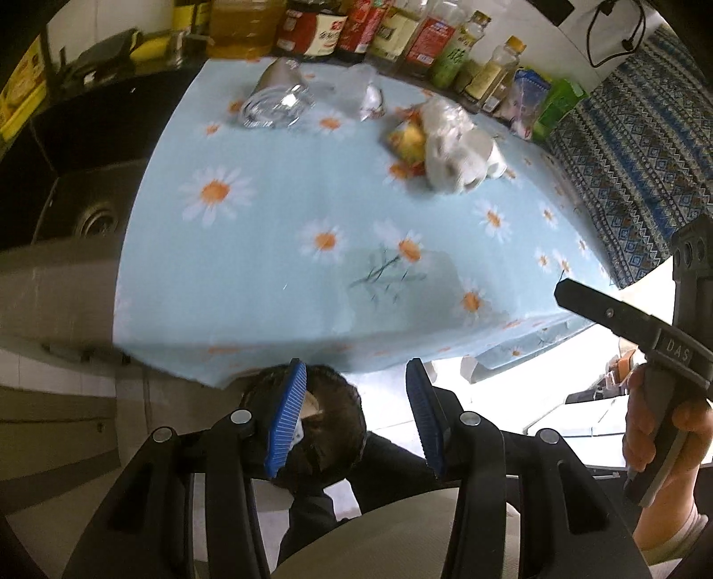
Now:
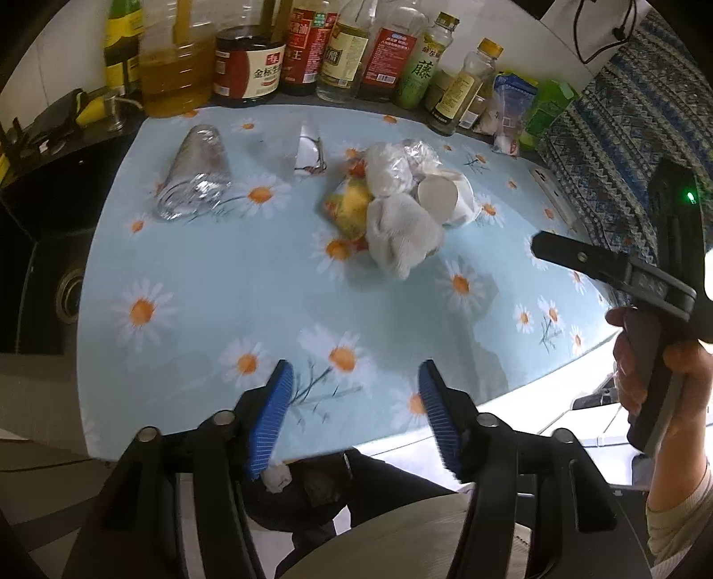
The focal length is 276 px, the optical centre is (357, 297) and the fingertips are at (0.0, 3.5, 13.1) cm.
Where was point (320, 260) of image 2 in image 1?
[384, 176]
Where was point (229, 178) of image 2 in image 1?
[313, 100]
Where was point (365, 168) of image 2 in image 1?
[421, 115]
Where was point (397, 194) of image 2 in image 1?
[449, 134]
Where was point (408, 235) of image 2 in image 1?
[464, 158]
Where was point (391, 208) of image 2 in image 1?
[448, 141]
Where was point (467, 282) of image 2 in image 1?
[498, 219]
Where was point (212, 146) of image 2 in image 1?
[296, 74]
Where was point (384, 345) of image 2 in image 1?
[441, 248]
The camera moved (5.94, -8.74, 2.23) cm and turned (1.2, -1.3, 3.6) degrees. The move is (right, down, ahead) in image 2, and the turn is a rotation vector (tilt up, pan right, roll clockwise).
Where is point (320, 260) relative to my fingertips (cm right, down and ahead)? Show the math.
Same point in image 1: (384, 176)
Lens distortion: too large to triangulate
Estimated depth ≈ 24.0 cm
Right of the camera = (x − centre x) × depth / focal length = (320 − 357) × 24.0 / 276 = -3.2 cm
Down from the camera = (y − centre y) × depth / focal length = (260 − 297) × 24.0 / 276 = -3.2 cm
Offset = (right, down, depth) − fingertips = (-3.2, -3.2, 24.0) − (0.0, 3.5, 13.1) = (-3.2, -6.7, 10.9) cm
Between the fingers? no
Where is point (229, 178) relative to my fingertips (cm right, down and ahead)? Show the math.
Same point in image 1: (313, 100)
Lens distortion: too large to triangulate
Estimated depth ≈ 20.8 cm
Right of the camera ≈ -11.4 cm
Down from the camera ≈ -10.5 cm
Offset = (right, down, depth) − fingertips = (-11.4, -10.5, 20.8) − (0.0, 3.5, 13.1) = (-11.4, -14.0, 7.7) cm
Between the fingers? no
